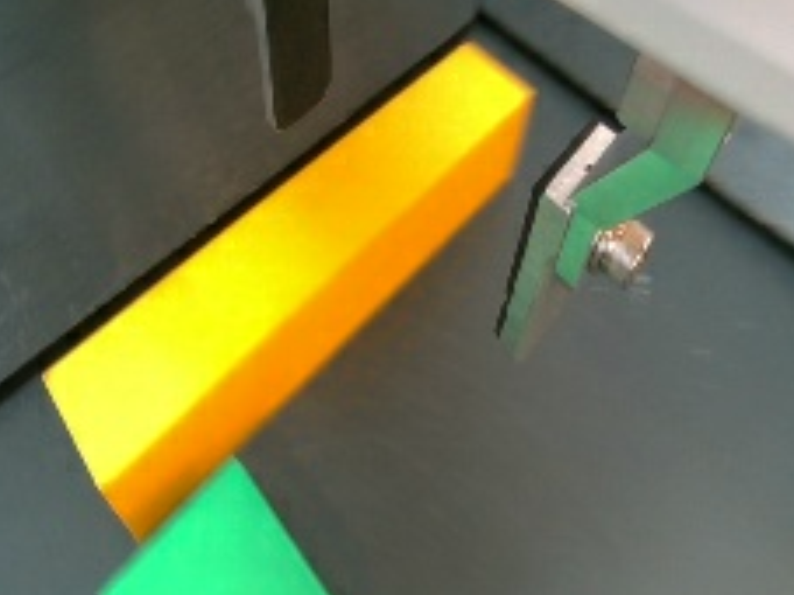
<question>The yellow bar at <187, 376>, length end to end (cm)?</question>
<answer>approx. 19.8 centimetres</answer>
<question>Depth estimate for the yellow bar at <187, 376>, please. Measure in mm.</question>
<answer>approx. 167 millimetres</answer>
